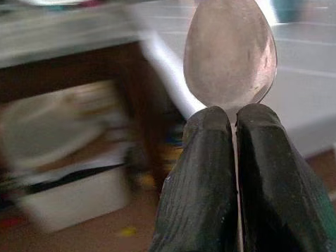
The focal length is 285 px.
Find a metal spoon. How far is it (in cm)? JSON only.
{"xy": [230, 46], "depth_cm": 12.8}
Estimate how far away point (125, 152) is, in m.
0.973
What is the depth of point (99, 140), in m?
0.998
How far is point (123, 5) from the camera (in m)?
0.828
